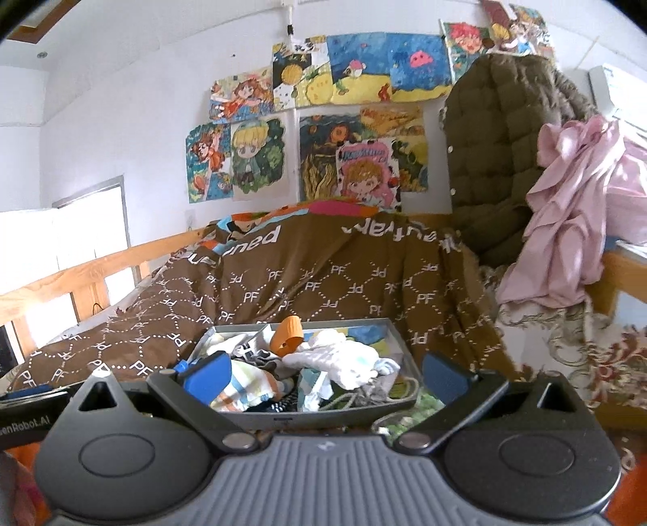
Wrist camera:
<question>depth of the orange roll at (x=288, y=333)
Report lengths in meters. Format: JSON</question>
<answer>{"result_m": 0.443}</answer>
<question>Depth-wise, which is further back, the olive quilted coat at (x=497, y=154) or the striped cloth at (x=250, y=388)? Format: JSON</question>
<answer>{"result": "olive quilted coat"}</answer>
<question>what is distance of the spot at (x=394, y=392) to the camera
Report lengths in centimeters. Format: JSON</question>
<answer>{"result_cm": 39.3}</answer>
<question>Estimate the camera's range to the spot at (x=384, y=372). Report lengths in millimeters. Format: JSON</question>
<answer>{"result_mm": 394}</answer>
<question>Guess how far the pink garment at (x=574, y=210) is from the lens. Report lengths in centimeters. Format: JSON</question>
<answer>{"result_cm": 38.7}</answer>
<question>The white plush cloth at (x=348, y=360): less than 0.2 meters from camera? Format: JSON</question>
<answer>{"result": false}</answer>
